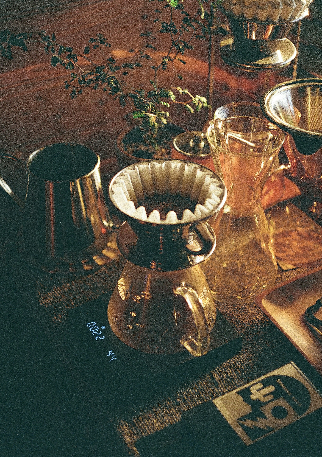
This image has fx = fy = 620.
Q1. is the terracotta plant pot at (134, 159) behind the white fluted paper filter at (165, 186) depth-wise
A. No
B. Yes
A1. B

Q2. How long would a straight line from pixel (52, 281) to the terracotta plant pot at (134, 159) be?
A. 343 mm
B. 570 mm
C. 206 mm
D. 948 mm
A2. C

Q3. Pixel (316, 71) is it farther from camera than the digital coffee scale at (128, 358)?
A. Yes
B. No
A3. A

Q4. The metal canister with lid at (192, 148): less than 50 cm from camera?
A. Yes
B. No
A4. B

